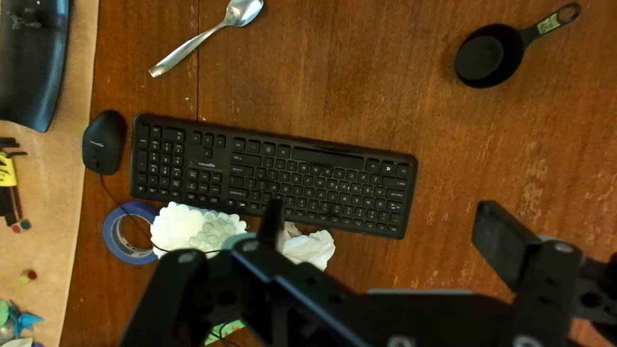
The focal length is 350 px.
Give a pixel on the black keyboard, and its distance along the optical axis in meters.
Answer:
(301,180), 0.563 meters

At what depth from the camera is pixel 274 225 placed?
5.15 inches

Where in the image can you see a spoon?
(193, 46)

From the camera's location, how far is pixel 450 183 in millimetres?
565

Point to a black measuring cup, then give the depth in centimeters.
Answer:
[487, 58], 50.8 centimeters

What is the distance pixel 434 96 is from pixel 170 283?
51.1 centimetres

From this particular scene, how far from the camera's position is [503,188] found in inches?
22.09

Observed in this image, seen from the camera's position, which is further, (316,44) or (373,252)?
(373,252)

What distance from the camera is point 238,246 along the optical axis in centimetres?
11.4

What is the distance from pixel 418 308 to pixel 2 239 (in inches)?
31.48

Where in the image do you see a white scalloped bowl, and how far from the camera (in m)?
(178,223), 0.559 m

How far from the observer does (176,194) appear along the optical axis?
577mm

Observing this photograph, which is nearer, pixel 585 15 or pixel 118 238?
pixel 585 15

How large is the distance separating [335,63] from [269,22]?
11.3 cm

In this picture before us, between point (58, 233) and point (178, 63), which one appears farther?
point (58, 233)

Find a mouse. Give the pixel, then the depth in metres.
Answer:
[102, 141], 0.553 metres

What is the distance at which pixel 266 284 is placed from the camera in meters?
0.097

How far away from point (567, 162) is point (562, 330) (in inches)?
23.01

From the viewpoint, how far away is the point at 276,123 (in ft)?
1.830

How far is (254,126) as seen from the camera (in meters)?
0.562

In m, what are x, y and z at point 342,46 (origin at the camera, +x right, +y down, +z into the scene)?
(0.048, -0.190, 0.520)

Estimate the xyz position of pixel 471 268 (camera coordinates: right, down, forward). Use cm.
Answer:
(27.5, 15.8, 60.3)
